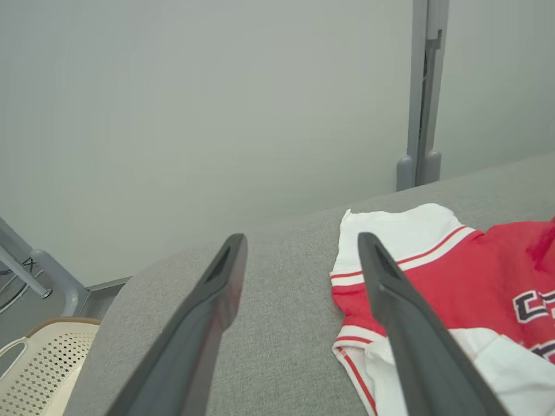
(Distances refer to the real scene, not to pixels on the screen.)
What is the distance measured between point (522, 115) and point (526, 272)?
2.055 feet

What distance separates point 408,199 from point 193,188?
0.486 metres

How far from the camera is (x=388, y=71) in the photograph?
55.7 centimetres

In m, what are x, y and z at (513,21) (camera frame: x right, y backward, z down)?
(0.465, -0.506, -0.375)

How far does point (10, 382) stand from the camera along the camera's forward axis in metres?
0.605

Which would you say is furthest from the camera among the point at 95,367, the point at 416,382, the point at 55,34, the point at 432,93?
the point at 432,93

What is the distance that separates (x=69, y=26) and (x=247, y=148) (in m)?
0.352

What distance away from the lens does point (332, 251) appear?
1.046ft

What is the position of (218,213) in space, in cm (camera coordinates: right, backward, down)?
(-14.5, -72.6, 1.5)

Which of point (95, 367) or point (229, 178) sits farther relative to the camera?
point (229, 178)

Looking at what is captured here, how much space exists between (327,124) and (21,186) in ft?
2.208

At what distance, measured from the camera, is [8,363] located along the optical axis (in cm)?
63.1

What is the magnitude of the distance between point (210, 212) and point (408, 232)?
0.522 metres

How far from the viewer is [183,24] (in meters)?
0.502

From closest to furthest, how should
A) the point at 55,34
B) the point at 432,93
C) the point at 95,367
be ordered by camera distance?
the point at 95,367
the point at 55,34
the point at 432,93

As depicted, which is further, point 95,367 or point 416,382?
point 95,367

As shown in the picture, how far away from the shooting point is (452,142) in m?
0.652

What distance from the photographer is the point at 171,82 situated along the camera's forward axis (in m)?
0.552

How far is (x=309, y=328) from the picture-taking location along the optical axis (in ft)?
0.815

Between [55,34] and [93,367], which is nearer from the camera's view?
[93,367]

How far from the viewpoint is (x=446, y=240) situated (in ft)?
0.897

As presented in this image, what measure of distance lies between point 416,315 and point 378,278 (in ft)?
0.051

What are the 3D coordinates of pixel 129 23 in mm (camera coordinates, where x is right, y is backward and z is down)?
(-245, -498, -306)
